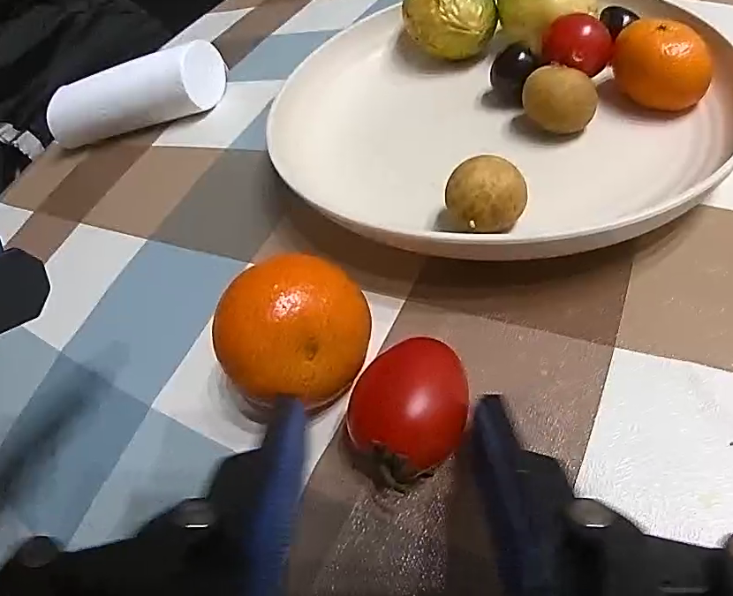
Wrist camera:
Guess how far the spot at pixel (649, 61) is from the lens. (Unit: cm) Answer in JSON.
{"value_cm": 18.5}
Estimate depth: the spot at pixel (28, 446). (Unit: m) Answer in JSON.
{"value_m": 0.192}
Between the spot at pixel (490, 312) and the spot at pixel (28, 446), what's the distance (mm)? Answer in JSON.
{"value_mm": 193}
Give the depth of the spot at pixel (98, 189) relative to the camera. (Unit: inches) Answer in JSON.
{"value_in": 11.9}
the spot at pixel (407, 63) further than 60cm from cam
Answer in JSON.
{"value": false}
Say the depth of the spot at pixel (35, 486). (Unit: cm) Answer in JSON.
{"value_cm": 17.8}
